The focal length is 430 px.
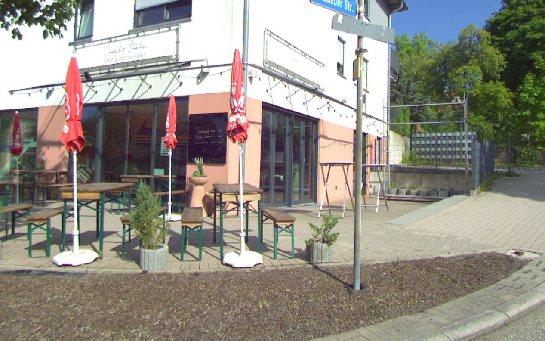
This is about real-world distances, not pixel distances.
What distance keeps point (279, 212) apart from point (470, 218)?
12.4 feet

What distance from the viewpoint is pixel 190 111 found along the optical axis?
9.09m

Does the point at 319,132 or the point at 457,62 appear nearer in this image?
the point at 319,132

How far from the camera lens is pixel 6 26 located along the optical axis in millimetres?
6997

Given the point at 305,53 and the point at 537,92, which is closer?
the point at 305,53

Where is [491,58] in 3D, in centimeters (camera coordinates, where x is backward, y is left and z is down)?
(-2513, -1260, -623)

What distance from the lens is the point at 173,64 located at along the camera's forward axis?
30.6 ft

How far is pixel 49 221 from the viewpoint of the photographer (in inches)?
292

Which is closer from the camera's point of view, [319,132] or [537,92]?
[319,132]

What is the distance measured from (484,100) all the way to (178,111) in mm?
22616

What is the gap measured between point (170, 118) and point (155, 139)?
210 centimetres

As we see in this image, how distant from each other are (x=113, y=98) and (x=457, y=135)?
19409 mm

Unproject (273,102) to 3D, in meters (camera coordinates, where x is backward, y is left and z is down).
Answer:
(-10.23, -0.02, -1.58)

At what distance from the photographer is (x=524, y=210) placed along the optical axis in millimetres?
8742

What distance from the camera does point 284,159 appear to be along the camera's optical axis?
11.3m

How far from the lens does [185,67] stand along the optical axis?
9.17 m

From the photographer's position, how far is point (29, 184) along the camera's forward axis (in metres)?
10.5

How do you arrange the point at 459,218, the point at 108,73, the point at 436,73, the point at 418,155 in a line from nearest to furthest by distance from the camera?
1. the point at 459,218
2. the point at 108,73
3. the point at 418,155
4. the point at 436,73

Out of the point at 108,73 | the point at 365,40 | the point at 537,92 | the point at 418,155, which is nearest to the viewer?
the point at 365,40

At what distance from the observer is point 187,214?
857 centimetres

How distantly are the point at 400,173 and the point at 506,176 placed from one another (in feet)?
12.0

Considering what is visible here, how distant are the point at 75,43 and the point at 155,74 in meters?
3.09

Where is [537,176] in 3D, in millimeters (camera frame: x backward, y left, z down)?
(-14764, -8791, 179)
